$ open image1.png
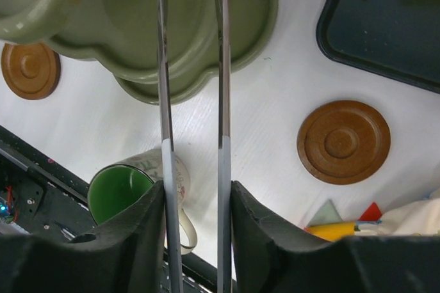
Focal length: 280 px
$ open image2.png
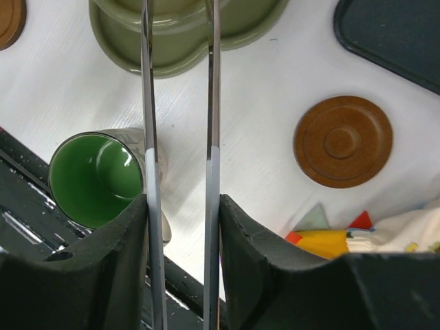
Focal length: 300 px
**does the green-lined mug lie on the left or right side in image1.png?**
left

